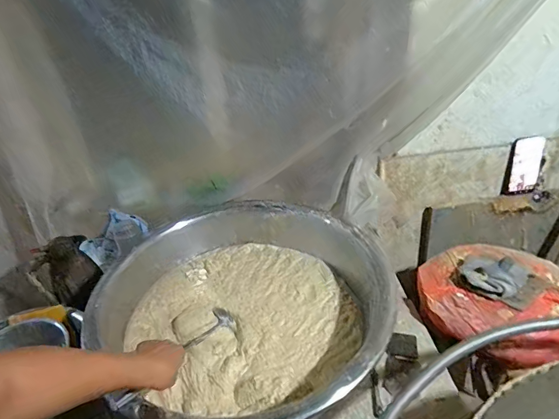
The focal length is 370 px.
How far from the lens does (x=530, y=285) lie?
2.646 ft

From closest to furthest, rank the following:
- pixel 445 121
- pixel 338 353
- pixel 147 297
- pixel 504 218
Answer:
pixel 338 353 < pixel 147 297 < pixel 445 121 < pixel 504 218

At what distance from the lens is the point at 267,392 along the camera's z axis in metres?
0.66

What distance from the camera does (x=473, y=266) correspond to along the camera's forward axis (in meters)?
0.87

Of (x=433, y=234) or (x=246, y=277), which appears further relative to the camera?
(x=433, y=234)

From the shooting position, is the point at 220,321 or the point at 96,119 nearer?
the point at 220,321

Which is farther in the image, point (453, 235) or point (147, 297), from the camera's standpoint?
point (453, 235)

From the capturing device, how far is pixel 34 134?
3.178 feet

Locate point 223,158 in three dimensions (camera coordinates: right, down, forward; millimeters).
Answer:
(-171, -154, 1120)

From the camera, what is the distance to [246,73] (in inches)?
36.40

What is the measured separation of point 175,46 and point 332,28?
38.1cm

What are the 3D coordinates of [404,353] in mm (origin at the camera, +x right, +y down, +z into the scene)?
(257, 298, 793)

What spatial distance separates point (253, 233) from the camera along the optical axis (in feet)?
3.33

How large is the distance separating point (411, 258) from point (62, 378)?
975 mm

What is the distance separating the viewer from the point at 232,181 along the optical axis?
3.837ft

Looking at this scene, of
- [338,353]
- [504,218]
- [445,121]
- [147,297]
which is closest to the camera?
[338,353]

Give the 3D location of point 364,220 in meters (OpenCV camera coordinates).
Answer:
(0.217, 0.029, 0.981)

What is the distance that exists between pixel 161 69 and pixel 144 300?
21.51 inches

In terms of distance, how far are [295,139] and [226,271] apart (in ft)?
1.49

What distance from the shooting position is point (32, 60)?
841 mm

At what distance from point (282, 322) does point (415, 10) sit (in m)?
0.71

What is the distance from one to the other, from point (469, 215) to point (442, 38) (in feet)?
1.65

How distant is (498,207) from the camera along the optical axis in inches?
42.77
